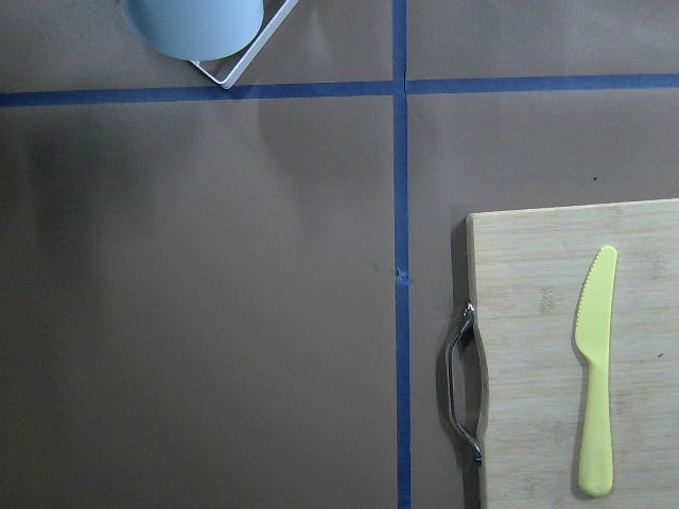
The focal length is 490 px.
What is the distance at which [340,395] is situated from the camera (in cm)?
34.6

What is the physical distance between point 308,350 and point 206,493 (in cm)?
12.5

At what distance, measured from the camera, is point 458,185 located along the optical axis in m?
0.339

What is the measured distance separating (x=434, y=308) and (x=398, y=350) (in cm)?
3.9

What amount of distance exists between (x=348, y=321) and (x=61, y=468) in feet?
0.750

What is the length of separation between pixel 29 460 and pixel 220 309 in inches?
6.87

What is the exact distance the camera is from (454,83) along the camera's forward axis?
33.6 cm

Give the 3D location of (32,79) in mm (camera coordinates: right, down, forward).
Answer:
(-213, -123, 339)

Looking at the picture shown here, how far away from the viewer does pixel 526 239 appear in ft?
1.063

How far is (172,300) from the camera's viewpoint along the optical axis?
343 mm

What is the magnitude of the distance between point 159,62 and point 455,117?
20.6cm

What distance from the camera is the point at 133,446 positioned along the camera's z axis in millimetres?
347

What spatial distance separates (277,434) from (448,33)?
0.987ft

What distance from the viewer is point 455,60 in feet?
1.102

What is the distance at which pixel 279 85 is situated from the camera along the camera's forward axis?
338mm

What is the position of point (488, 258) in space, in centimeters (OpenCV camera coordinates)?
(9.8, 0.1, 32.5)

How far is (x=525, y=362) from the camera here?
1.075 feet

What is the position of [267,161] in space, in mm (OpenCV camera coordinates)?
(-50, -66, 339)
